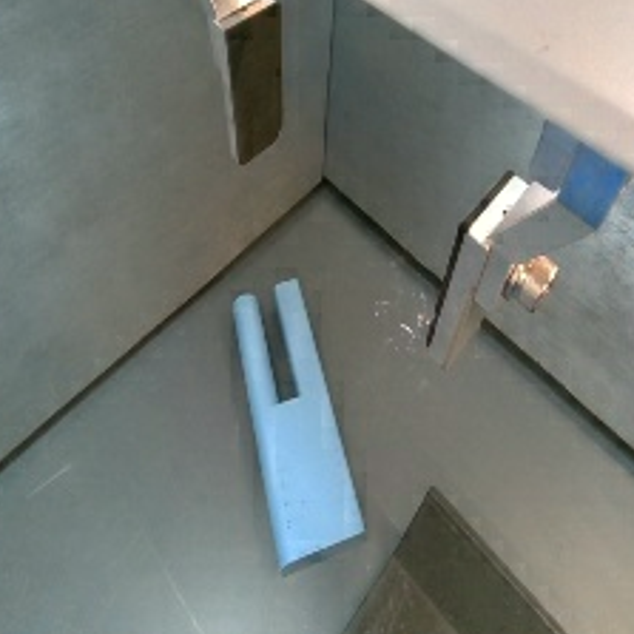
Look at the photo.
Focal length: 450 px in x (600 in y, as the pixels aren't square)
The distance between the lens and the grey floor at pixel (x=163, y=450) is 29.9 cm.
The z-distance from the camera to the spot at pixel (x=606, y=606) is 25.5 cm.
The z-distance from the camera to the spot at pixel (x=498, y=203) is 11.0 cm.
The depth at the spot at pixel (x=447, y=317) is 12.1 cm.
